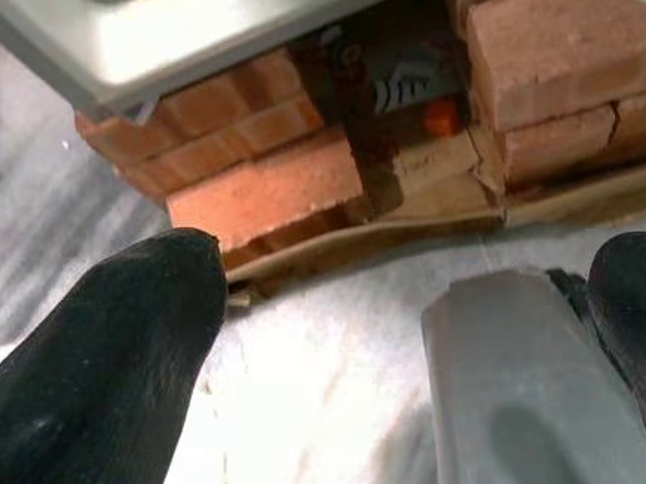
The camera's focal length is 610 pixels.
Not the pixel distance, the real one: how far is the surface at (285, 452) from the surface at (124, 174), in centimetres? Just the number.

30.2

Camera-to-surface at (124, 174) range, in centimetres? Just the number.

59.4

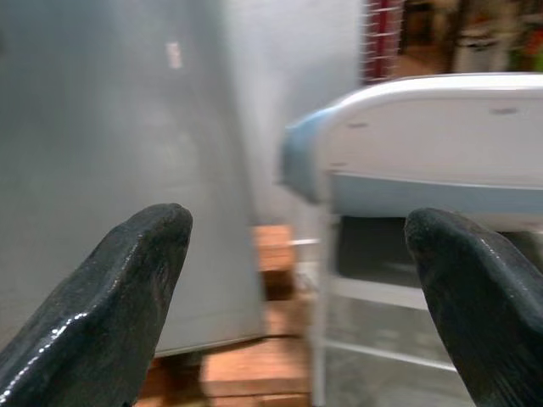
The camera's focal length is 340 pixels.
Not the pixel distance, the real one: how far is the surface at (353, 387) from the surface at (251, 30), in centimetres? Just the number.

89.0

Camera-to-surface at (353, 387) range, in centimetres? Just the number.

82.7

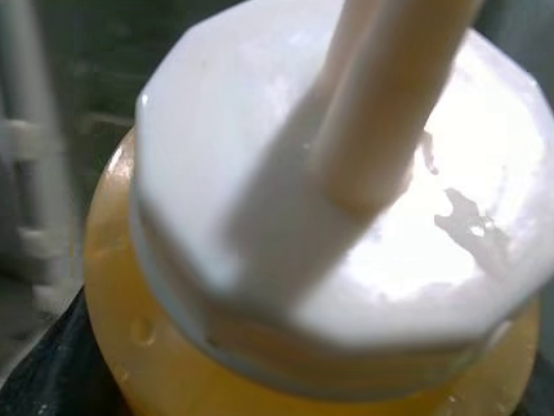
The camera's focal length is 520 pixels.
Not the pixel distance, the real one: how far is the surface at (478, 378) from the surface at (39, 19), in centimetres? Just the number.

50.5

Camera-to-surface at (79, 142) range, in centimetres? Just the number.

55.9

